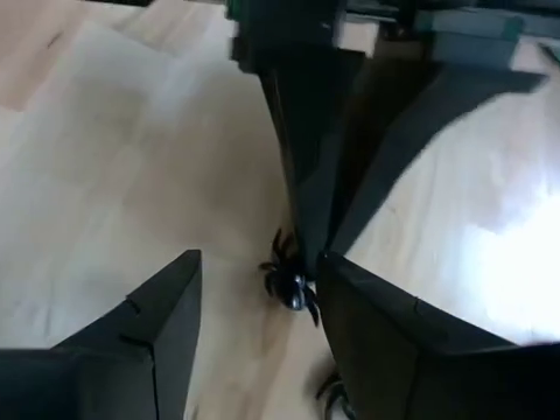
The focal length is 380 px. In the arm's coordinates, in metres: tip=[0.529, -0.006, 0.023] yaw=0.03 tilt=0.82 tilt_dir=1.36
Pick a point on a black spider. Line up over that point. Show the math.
Black spider: at (287, 281)
Spot straight below the gripper: (250, 285)
Error right in the image ≈ 0.011 m
Error up in the image ≈ 0.001 m
Image right, in the arm's axes = (cos(yaw), sin(yaw)) = (cos(0.03), sin(0.03)) = (1.000, 0.030)
Image up, in the arm's axes = (-sin(yaw), cos(yaw)) = (-0.030, 1.000)
Move = error right * image right + error up * image up = 0.011 * (1.000, 0.030) + 0.001 * (-0.030, 1.000) = (0.011, 0.001) m
Goal = tip + move = (0.529, -0.006) + (0.011, 0.001) = (0.540, -0.005) m
Length of the move = sqrt(0.011^2 + 0.001^2) = 0.011 m
Lined up before the move (within 0.02 m)? 0.011 < 0.02, so yes
